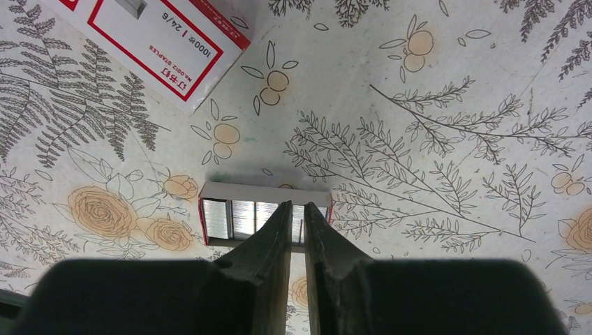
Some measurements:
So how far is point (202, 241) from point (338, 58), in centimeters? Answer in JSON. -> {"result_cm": 13.4}
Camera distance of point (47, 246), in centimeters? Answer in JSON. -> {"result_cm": 19.7}
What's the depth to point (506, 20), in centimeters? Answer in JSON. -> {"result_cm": 11.6}
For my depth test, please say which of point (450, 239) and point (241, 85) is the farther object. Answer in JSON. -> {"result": "point (450, 239)"}
